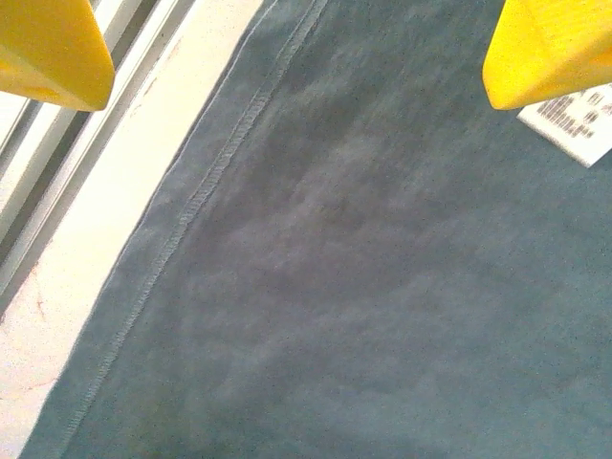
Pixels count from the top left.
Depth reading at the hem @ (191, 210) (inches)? 6.5
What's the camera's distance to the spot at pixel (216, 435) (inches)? 6.7
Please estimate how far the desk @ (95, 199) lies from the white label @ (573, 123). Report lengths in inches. 7.9
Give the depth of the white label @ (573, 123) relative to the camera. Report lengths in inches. 5.1
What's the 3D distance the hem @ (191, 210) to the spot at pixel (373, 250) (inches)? 3.2
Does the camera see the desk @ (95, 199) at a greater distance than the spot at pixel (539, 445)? Yes.
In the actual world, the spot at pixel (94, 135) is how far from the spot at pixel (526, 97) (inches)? 6.7
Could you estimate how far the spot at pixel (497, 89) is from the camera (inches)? 3.6
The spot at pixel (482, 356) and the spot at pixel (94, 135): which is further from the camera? spot at pixel (94, 135)
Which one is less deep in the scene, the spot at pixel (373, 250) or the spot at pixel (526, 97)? spot at pixel (526, 97)
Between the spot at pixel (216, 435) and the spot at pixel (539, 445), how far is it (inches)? 5.2
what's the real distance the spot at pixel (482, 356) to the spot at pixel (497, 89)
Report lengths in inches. 3.8
